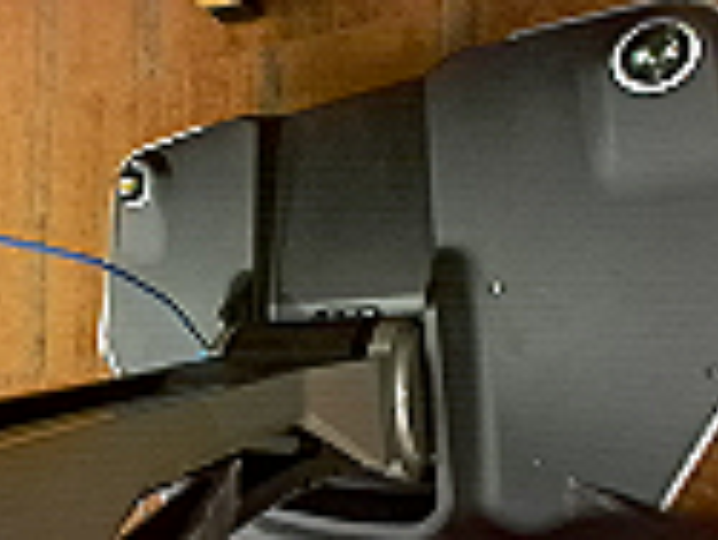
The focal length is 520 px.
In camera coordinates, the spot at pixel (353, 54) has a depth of 81.0 cm.
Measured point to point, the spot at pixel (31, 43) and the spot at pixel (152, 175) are 86.9 cm apart.
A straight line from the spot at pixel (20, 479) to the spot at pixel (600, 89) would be 44.1 cm long.
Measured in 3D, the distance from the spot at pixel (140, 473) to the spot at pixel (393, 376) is 20.8 cm.
